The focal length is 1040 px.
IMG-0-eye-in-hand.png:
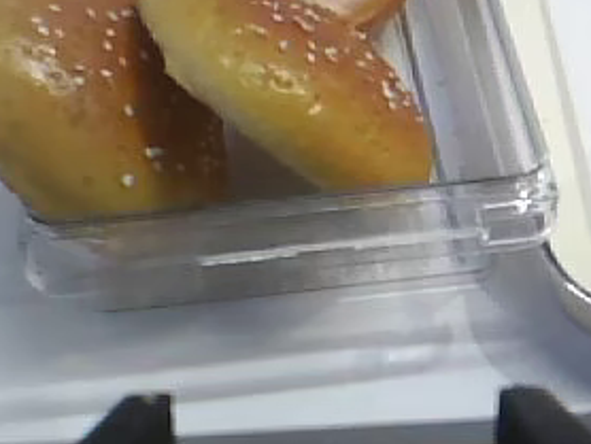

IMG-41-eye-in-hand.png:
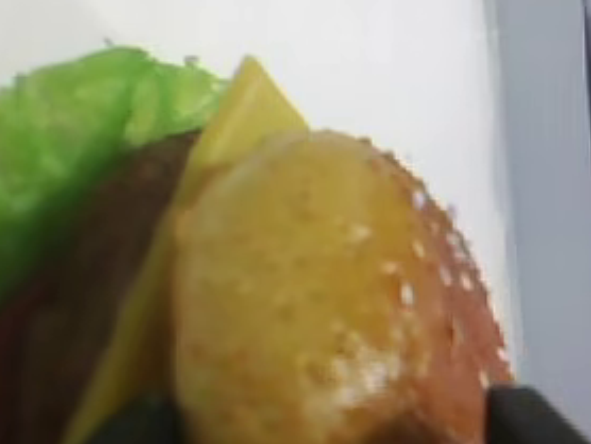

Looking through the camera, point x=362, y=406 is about 10.6 centimeters away.
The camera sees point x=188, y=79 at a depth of 16.1 centimeters.
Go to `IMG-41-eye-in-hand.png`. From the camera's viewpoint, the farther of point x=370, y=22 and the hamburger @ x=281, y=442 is point x=370, y=22.
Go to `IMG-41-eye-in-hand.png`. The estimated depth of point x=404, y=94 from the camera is 27.0 centimeters.
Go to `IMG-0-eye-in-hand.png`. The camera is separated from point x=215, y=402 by 27.8 centimeters.
